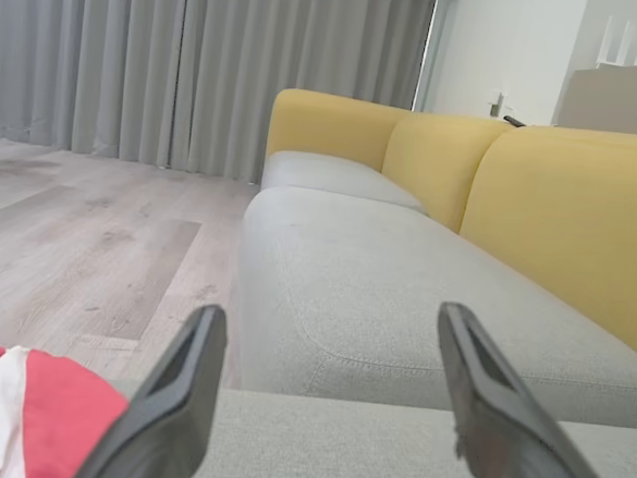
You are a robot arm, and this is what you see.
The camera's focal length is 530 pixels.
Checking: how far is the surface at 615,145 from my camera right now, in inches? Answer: Approximately 43.3 in
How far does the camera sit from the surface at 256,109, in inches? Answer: Approximately 141.9 in
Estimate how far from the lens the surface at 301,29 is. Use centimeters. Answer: Approximately 351.7 cm
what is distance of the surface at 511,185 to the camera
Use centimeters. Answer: Approximately 143.6 cm
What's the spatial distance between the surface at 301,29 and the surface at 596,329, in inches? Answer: Approximately 122.7 in
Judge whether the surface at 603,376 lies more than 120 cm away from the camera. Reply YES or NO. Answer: NO
